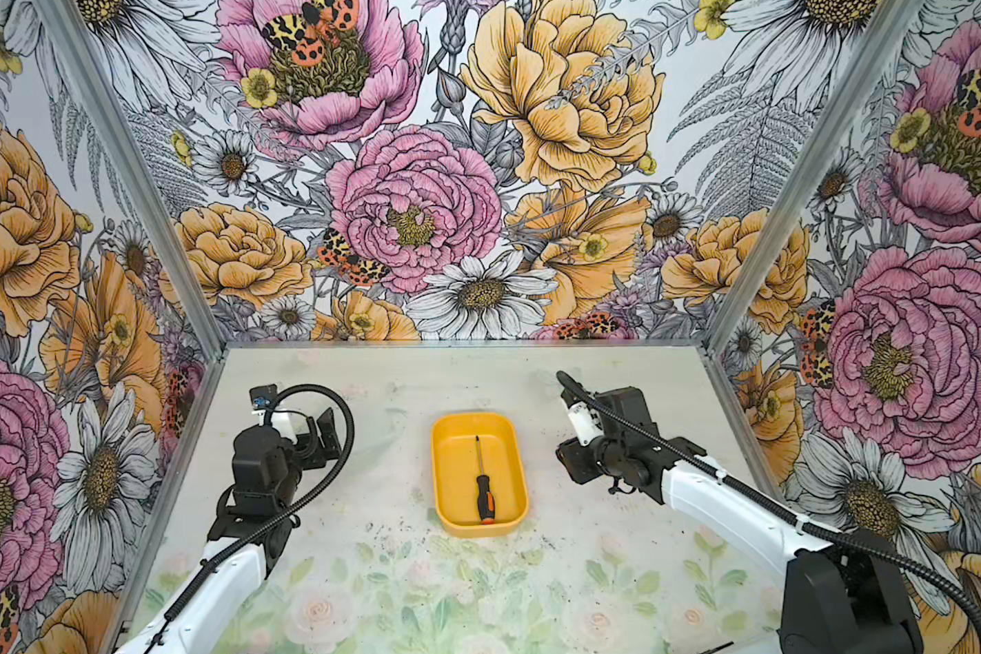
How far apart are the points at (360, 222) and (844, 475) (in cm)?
97.9
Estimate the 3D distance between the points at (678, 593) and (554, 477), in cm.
28.5
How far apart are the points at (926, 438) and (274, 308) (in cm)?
119.4
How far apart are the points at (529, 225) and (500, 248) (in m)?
0.07
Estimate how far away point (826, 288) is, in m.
0.92
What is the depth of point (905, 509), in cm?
76.9
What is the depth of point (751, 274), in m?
1.10
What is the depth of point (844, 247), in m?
0.88
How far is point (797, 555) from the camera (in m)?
0.47
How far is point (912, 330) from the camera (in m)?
0.75
